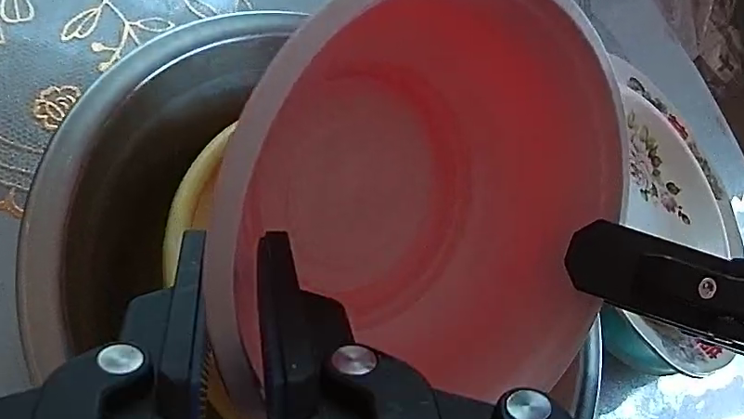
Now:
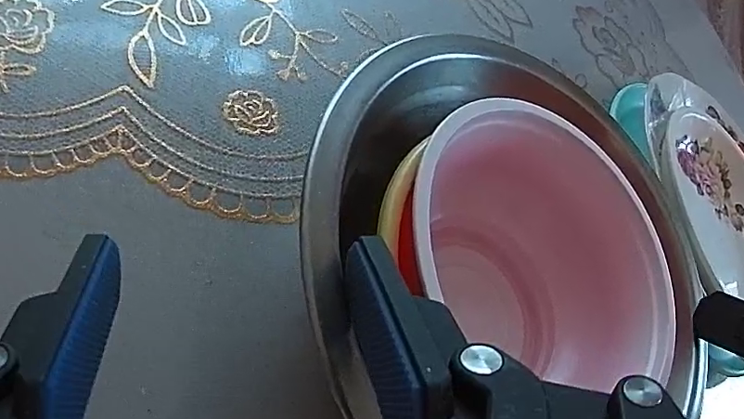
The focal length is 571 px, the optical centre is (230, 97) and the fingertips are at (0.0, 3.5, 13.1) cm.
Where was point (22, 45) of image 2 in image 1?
out of view
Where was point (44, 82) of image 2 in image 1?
out of view
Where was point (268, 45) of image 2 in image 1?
[92, 37]
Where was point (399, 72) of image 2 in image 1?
[174, 53]
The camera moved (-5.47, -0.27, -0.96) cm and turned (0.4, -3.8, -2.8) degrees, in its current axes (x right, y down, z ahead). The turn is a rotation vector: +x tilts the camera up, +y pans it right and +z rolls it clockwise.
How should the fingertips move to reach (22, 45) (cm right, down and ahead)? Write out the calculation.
Same point in image 1: out of view, so can't triangulate
Depth ≈ 19.8 cm
Right of the camera ≈ -7.6 cm
Down from the camera ≈ -1.9 cm
Offset = (right, down, depth) − fingertips = (-7.6, -1.9, 19.8) − (0.0, 3.5, 13.1) = (-7.6, -5.4, 6.7) cm
Would the fingertips close on that exact spot? no
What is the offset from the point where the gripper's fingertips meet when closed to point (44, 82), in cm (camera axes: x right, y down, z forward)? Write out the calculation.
Same point in image 1: out of view, so can't triangulate
Depth ≈ 19.2 cm
Right of the camera ≈ -6.5 cm
Down from the camera ≈ -0.5 cm
Offset = (right, down, depth) − fingertips = (-6.5, -0.5, 19.2) − (0.0, 3.5, 13.1) = (-6.5, -4.0, 6.1) cm
Would the fingertips close on that exact spot? no
